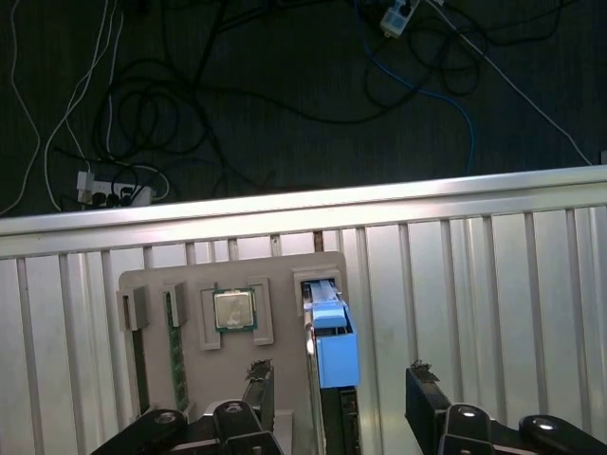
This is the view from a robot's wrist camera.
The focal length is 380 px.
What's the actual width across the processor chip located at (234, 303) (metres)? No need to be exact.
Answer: 0.03m
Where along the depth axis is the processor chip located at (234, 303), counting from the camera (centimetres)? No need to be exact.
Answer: 33cm
